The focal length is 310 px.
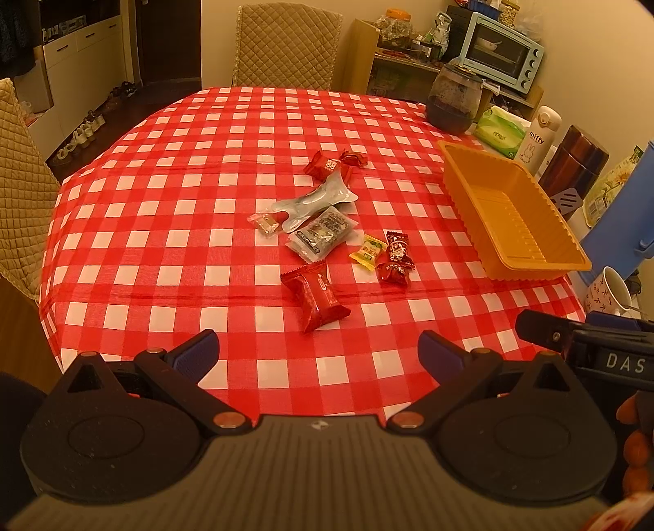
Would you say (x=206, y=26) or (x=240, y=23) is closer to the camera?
(x=240, y=23)

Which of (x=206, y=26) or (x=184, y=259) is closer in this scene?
(x=184, y=259)

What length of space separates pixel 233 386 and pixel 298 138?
431 millimetres

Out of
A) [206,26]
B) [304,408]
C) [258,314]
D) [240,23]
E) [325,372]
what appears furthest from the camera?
[206,26]

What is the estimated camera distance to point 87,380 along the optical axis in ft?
0.22

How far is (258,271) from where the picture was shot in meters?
0.33

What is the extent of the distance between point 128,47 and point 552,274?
3.46 m

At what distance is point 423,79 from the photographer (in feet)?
4.46

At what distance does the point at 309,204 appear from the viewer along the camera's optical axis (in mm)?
378

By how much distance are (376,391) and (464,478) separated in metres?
0.24

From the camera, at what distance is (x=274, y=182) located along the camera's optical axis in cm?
42.7

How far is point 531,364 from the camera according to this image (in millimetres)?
72

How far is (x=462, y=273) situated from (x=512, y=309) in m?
0.09

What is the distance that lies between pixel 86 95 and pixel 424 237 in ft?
8.97

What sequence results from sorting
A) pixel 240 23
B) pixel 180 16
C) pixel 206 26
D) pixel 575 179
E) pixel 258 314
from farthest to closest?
1. pixel 180 16
2. pixel 206 26
3. pixel 240 23
4. pixel 575 179
5. pixel 258 314

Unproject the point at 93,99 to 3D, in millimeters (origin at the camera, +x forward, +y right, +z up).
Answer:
(1795, -1915, 1354)

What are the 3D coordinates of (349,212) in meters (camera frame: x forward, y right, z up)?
(0.409, 0.042, 0.062)

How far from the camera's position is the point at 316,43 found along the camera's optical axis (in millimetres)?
1040

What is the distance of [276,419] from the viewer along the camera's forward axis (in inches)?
2.37

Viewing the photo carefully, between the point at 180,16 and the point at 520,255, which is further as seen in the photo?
the point at 180,16

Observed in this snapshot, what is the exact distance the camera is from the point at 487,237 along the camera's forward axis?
0.35 meters

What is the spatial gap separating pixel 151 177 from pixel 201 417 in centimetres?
43.9

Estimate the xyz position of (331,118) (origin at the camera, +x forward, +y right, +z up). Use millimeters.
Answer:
(579, 26, 286)
